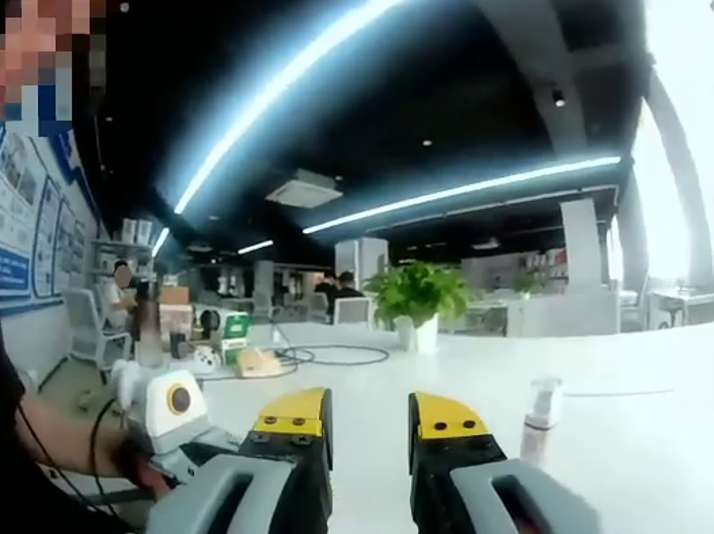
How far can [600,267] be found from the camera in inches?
131.18

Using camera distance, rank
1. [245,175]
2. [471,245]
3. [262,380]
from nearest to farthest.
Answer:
[262,380] < [245,175] < [471,245]

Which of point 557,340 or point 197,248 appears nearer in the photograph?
point 557,340

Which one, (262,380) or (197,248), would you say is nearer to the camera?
(262,380)

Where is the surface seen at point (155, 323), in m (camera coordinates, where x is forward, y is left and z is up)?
(0.632, 0.548, -0.156)

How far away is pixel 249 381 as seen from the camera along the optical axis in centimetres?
60.8

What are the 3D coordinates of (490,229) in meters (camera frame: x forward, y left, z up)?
(4.862, -2.442, 0.676)

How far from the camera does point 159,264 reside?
4.903 m

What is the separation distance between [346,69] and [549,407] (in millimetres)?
2515

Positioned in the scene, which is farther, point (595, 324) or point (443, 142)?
point (443, 142)

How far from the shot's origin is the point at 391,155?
315.1cm

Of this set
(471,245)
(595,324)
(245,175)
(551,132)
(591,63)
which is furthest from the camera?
(471,245)

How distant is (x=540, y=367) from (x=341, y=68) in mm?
2417

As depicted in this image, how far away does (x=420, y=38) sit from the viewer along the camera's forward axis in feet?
5.251

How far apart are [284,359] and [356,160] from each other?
2.916 metres

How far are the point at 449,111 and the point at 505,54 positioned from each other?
0.852 m

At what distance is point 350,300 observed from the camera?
299.2 centimetres

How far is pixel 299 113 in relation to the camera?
2516mm

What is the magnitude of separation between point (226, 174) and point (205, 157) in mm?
513

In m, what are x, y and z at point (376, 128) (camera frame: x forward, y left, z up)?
(2.713, -0.183, 1.424)

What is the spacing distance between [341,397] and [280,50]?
2344mm

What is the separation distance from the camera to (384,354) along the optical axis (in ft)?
3.123

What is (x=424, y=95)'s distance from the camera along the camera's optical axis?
220.0 centimetres
